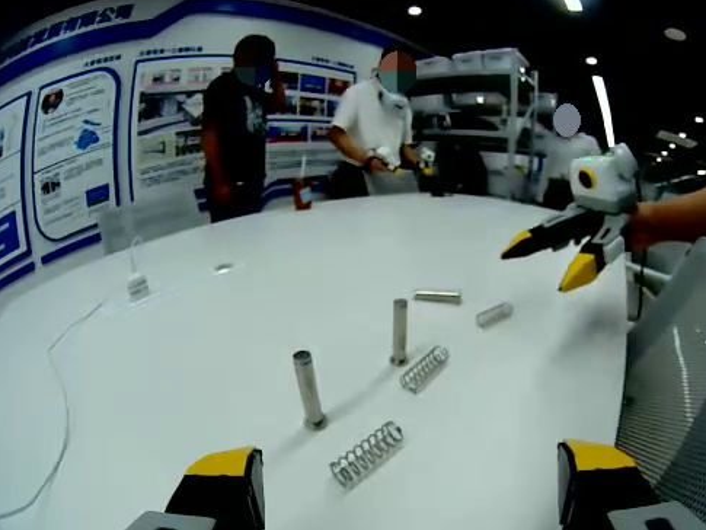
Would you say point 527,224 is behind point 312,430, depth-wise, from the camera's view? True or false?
True
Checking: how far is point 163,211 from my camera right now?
184.6 centimetres
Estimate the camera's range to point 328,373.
24.6 centimetres
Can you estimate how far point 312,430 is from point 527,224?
93.7 centimetres
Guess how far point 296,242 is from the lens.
66.5 centimetres
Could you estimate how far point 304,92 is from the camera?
233.4 centimetres
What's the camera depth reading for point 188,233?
90.6 centimetres
